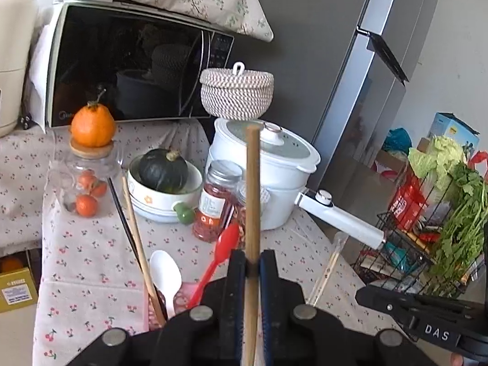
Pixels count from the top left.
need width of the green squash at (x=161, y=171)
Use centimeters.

10 cm

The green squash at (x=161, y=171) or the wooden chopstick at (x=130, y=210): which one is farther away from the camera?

the green squash

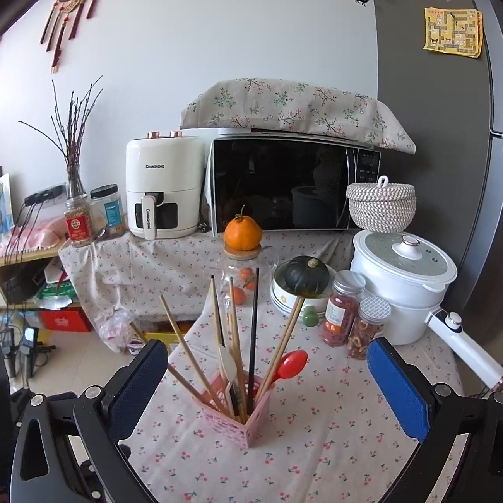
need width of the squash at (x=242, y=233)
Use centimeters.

8 cm

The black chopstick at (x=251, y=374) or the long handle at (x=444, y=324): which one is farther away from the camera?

the long handle

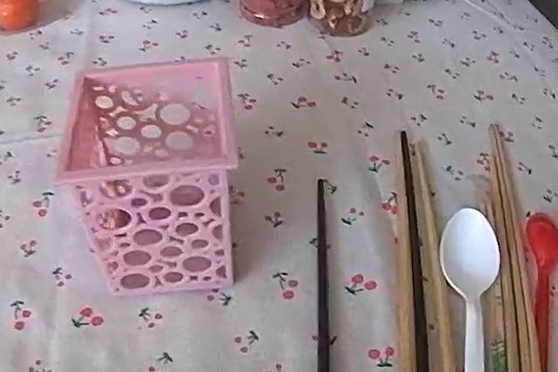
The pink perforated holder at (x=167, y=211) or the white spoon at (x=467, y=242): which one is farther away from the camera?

the white spoon

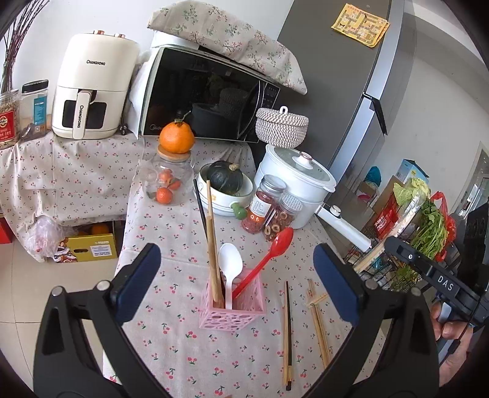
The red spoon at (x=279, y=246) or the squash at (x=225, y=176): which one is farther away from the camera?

the squash

